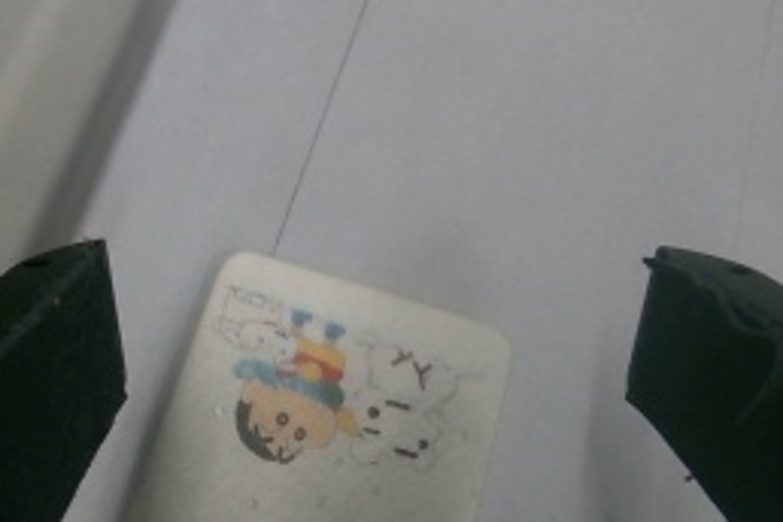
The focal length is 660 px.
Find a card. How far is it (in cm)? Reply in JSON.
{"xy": [308, 496], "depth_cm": 11.4}
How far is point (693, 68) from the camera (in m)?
0.15
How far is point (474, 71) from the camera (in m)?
0.15
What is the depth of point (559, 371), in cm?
12.9
